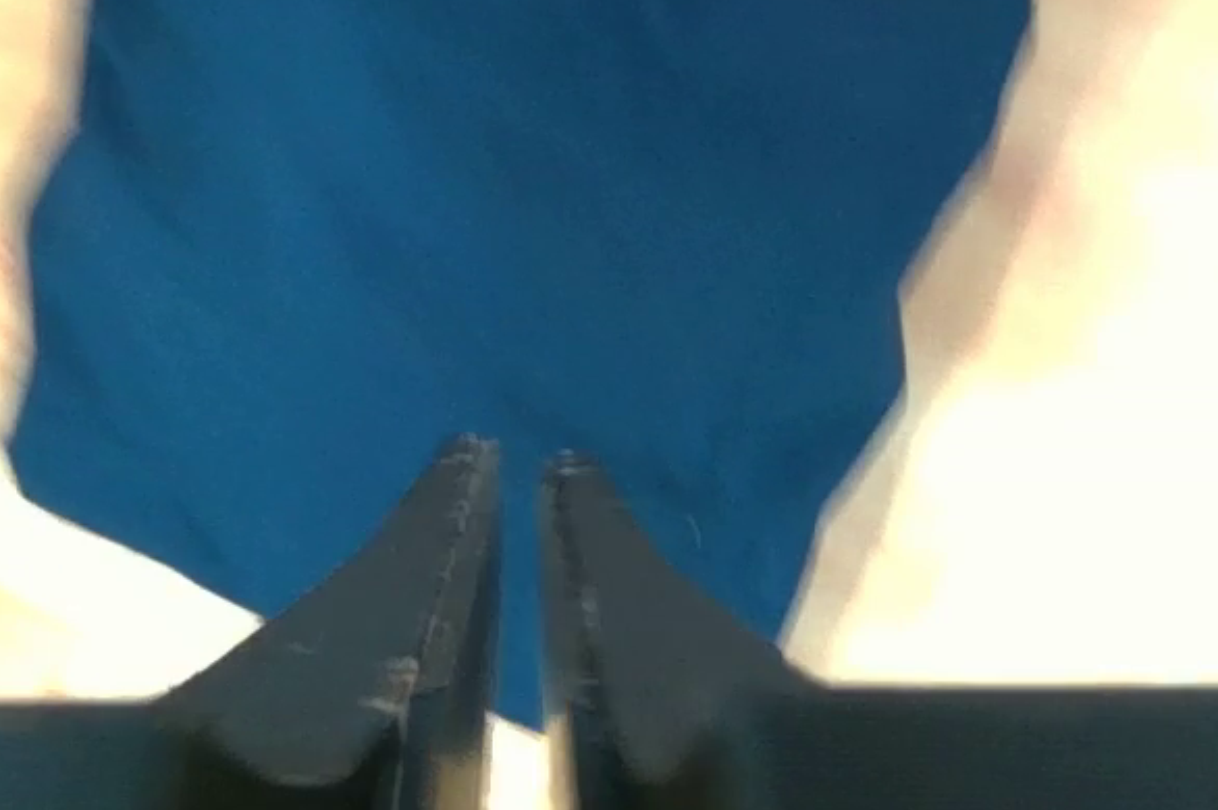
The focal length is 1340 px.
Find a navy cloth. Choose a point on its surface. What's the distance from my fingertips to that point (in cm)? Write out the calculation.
Where the fingertips would meet: at (509, 466), depth: about 14.9 cm
Navy cloth: at (545, 90), depth: about 31.8 cm
Ahead = object depth - fingertip depth = 31.8 - 14.9 = 16.9 cm
Right of the fingertips: about 0.8 cm
Down from the fingertips: about -6.9 cm
Straight-line distance = sqrt(ahead^2 + right^2 + down^2) = sqrt(16.9^2 + 0.8^2 + (-6.9)^2) = 18.3 cm
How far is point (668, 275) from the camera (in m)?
0.32
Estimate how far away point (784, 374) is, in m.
0.32
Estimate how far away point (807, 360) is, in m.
0.31
